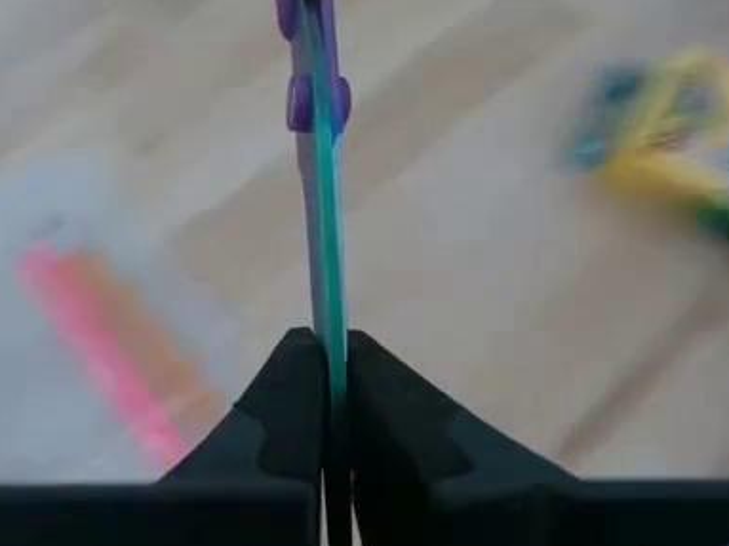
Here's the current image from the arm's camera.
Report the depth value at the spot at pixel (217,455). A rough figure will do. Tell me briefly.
I'd say 6 cm.
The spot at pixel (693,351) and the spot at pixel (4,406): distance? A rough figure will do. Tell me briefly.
Somewhere around 31 cm.
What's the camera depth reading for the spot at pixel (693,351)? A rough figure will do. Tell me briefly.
31 cm.
